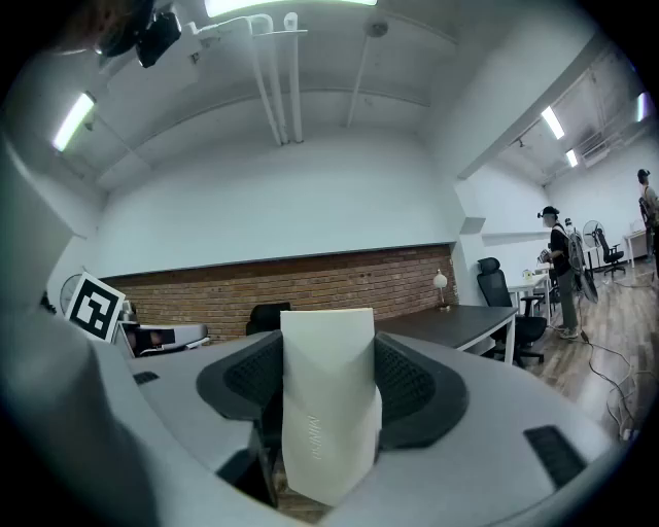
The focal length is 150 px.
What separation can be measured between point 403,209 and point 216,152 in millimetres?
2265

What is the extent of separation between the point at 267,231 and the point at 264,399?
138.9cm

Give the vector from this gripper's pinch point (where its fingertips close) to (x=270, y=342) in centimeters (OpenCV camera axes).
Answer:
(-2.6, -0.8, -3.0)

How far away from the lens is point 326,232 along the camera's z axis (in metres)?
1.34

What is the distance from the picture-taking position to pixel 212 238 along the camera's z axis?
49.59 inches

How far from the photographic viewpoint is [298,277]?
1.39m

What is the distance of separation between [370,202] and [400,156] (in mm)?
834

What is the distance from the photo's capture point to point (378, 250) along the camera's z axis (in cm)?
148.8

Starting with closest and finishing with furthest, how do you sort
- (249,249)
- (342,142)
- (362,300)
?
1. (249,249)
2. (362,300)
3. (342,142)

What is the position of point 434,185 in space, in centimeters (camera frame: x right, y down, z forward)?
(123.4, -89.0, 155.1)

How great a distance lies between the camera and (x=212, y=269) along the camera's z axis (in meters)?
1.34

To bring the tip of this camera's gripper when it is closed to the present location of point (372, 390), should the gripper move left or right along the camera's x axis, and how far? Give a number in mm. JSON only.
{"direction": "right", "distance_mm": 33}

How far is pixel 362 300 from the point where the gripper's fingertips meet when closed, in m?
1.36

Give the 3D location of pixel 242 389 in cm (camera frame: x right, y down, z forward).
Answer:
(-3.7, 5.4, 4.9)

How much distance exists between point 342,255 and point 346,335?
1373 mm

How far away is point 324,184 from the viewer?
1428 mm

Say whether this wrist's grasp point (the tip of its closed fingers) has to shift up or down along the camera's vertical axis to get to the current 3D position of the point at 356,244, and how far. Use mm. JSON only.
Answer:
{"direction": "up", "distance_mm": 194}

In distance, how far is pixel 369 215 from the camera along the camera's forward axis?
1.40m

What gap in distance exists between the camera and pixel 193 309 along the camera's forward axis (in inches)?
49.36

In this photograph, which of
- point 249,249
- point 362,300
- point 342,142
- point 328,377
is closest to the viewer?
point 328,377

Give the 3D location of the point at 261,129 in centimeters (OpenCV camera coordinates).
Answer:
(-85.8, -163.8, 150.9)

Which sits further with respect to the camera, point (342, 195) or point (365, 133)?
point (365, 133)

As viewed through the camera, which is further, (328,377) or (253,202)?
(253,202)

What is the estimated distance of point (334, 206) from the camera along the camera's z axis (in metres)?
1.39

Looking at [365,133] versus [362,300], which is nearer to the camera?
[362,300]

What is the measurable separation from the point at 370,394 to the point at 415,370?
0.157ft

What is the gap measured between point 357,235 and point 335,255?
282 mm
